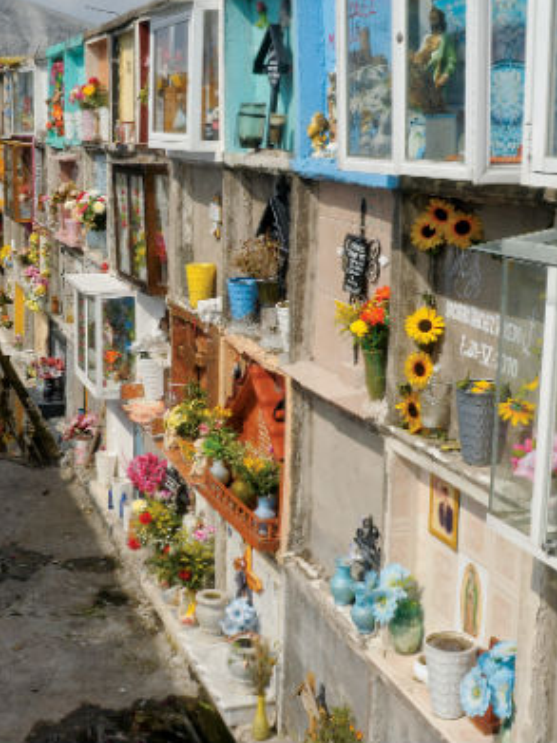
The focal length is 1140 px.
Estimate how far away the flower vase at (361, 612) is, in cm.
860.2
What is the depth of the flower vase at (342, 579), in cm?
909.4
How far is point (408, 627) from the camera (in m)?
8.234
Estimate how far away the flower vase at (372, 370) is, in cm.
852.3
